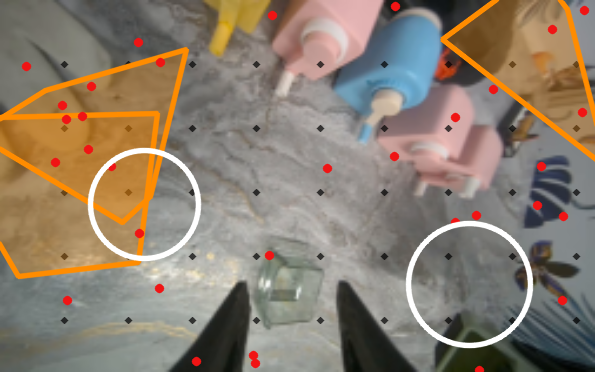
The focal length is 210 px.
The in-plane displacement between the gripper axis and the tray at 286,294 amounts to 1 cm left and 12 cm down.
